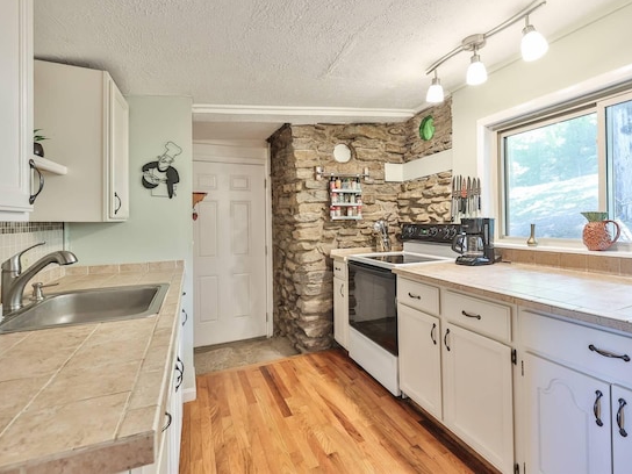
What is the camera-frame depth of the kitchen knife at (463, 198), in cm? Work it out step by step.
Edge pixels: (464, 177), (463, 214)
Physical size across the view ≈ 27.8 cm
Size in the image = √((464 - 463)² + (214 - 177)²) = 37 px
Focal length ≈ 340 px
Depth = focal length × physical size / size in the image = 340 × 27.8 / 37 = 255.5 cm
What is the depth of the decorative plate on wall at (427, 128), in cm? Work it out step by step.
Edge pixels: (425, 116), (428, 141)
Physical size across the view ≈ 21.3 cm
Size in the image = √((428 - 425)² + (141 - 116)²) = 25 px
Depth = focal length × physical size / size in the image = 340 × 21.3 / 25 = 289.7 cm
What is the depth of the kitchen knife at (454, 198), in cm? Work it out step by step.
Edge pixels: (453, 175), (453, 221)
Physical size across the view ≈ 35.8 cm
Size in the image = 221 - 175 = 46 px
Depth = focal length × physical size / size in the image = 340 × 35.8 / 46 = 264.6 cm
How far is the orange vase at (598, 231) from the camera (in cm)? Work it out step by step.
Edge pixels: (582, 231), (620, 231)
Physical size across the view ≈ 19.7 cm
Size in the image = 620 - 582 = 38 px
Depth = focal length × physical size / size in the image = 340 × 19.7 / 38 = 176.3 cm
